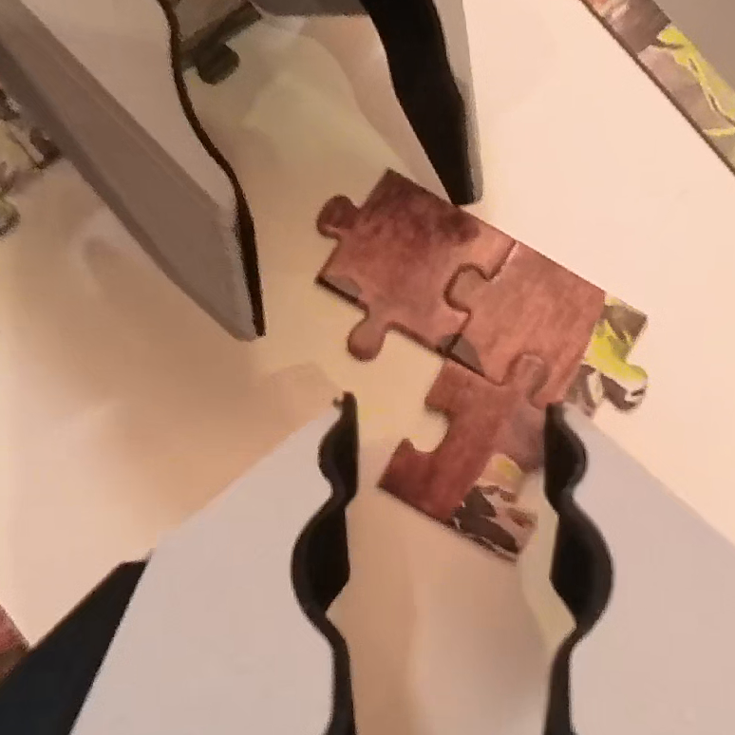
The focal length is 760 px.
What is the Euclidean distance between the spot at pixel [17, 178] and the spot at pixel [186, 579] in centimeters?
13.2 centimeters
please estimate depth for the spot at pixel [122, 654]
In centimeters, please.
8.0 centimeters
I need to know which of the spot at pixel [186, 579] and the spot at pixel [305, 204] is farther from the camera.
the spot at pixel [305, 204]
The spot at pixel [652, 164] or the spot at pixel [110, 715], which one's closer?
the spot at pixel [110, 715]
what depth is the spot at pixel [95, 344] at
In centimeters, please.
17.9 centimeters
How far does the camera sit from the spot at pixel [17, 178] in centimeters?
19.1 centimeters
